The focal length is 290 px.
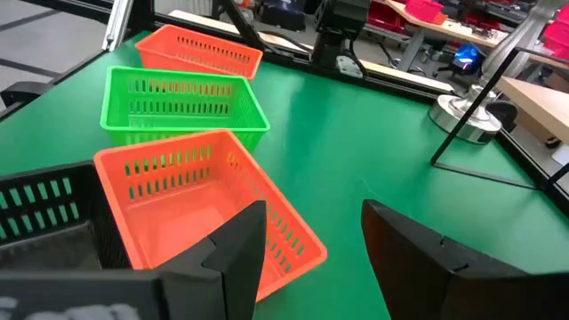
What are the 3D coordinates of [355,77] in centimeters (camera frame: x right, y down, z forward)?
(14.1, -17.5, 59.0)

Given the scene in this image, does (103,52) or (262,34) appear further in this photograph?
(262,34)

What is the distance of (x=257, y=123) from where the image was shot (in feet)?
1.037

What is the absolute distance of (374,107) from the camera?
539 mm

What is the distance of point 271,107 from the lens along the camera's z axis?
444 millimetres

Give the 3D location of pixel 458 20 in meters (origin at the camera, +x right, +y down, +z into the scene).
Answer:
(1.630, -1.359, 2.708)

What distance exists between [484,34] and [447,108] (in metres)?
2.502

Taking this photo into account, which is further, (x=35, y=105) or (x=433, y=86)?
(x=433, y=86)

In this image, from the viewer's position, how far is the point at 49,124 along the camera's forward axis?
29.6 cm

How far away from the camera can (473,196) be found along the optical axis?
0.395m

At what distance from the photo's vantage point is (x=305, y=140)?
0.397m

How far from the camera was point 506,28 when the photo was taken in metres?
2.727

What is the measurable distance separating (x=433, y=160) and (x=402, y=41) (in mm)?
4181

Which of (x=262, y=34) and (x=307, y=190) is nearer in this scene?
(x=307, y=190)

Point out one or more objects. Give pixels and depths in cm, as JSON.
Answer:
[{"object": "orange basket", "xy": [196, 204], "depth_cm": 26.4}]

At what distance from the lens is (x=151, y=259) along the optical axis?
216 mm

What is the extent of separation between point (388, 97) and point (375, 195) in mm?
324

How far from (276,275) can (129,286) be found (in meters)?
0.211
